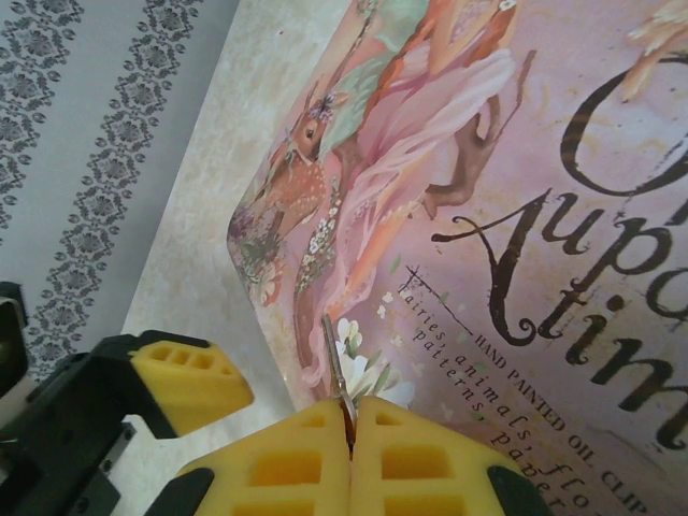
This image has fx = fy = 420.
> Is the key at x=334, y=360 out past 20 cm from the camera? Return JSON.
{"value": false}
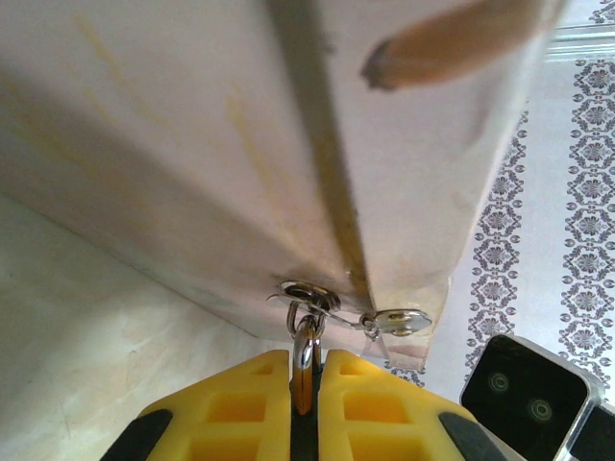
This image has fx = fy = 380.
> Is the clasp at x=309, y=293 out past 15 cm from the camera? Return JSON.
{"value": false}
